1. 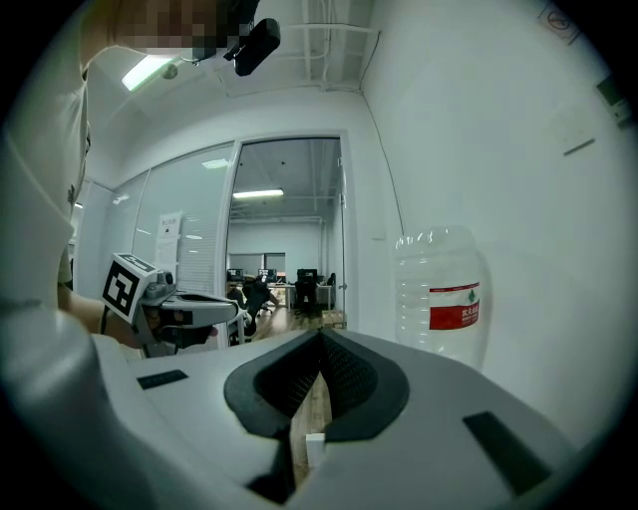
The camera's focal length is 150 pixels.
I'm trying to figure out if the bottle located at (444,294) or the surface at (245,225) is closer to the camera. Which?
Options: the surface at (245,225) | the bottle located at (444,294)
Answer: the bottle located at (444,294)
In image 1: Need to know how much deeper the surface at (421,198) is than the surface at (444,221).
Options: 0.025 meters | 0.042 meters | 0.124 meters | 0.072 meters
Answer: 0.124 meters
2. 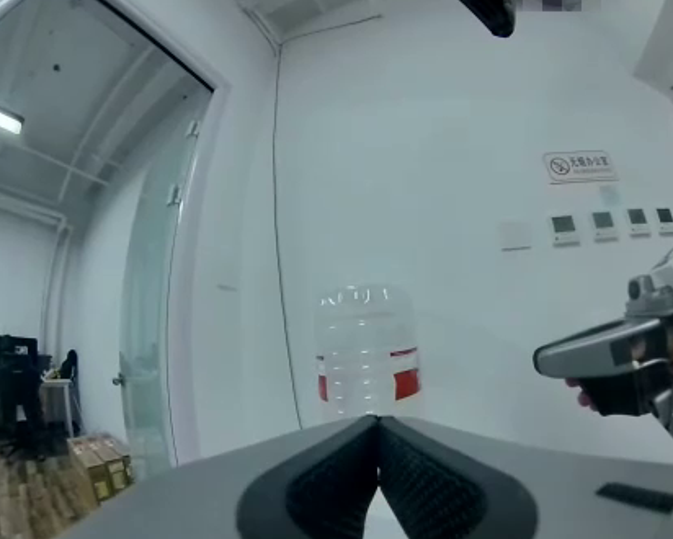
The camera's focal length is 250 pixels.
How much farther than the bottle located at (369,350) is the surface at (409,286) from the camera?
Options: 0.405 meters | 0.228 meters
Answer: 0.228 meters
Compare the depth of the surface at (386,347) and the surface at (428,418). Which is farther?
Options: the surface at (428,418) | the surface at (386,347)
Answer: the surface at (428,418)
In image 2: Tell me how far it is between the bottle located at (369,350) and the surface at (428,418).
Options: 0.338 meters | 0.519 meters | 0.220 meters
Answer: 0.338 meters
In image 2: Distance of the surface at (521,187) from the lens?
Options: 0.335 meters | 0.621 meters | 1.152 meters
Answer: 0.621 meters
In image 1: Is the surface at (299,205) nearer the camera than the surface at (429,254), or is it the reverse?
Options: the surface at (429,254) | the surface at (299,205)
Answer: the surface at (429,254)
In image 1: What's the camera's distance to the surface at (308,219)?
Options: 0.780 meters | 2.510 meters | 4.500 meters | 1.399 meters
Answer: 4.500 meters
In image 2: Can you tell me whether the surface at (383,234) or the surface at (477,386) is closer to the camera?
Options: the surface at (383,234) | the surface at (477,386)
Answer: the surface at (477,386)
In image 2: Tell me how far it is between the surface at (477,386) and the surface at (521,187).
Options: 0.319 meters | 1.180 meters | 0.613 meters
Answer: 0.613 meters
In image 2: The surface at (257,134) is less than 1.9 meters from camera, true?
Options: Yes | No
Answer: Yes
